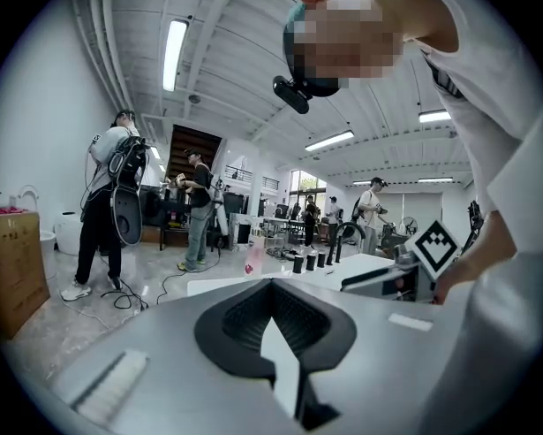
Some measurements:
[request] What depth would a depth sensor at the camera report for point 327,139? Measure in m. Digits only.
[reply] 2.46
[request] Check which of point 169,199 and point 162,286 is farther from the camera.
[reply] point 169,199
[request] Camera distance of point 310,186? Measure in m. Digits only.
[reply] 5.07
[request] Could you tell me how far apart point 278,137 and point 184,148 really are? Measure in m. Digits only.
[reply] 2.59
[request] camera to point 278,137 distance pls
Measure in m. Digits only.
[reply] 3.22
